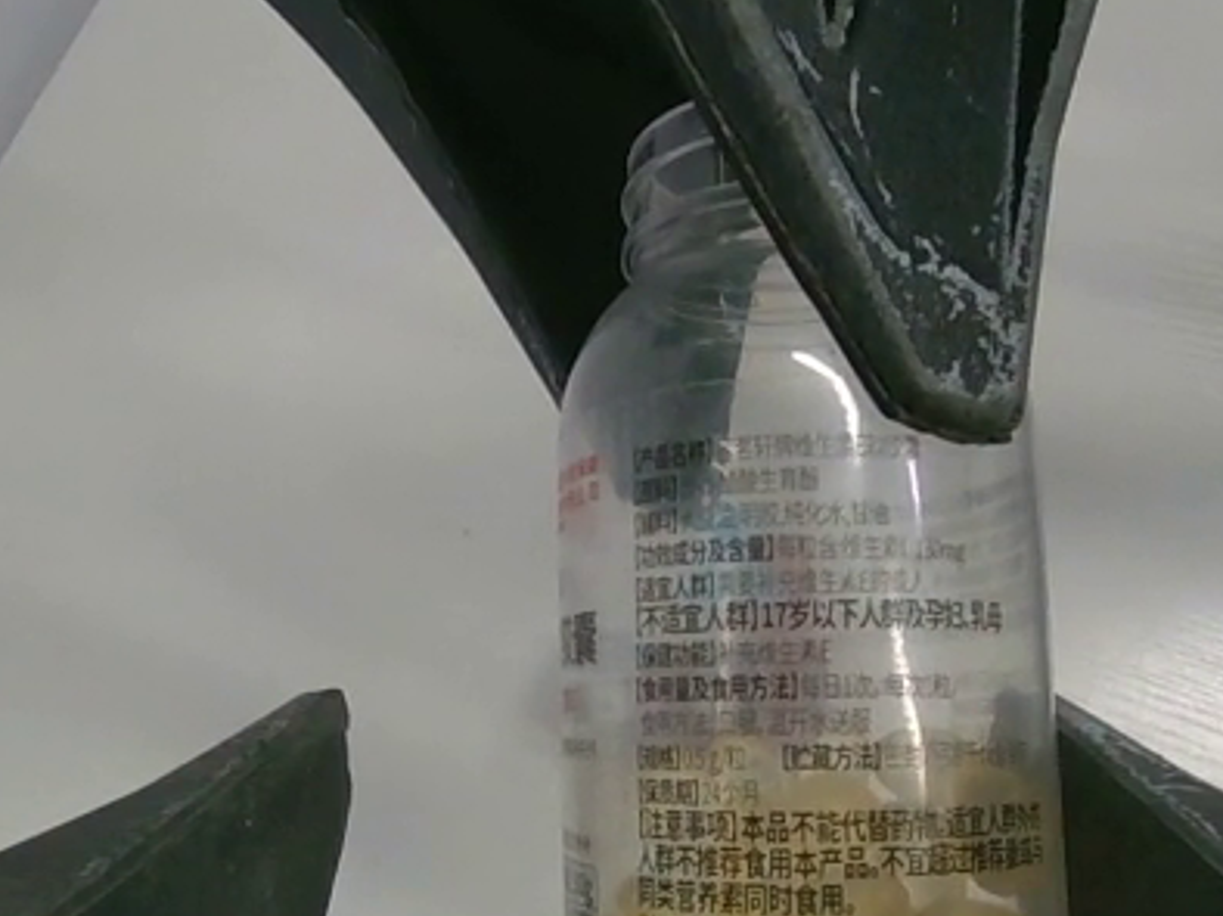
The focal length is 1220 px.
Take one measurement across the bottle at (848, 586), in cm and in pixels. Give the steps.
True span ≈ 4.6 cm
Edge pixels: (564, 598), (1042, 578)
Apparent span = sqrt((1042 - 564)^2 + (598 - 578)^2) = 478 px
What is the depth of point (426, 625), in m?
0.487
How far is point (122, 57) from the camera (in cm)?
62.7
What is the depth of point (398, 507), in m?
0.506
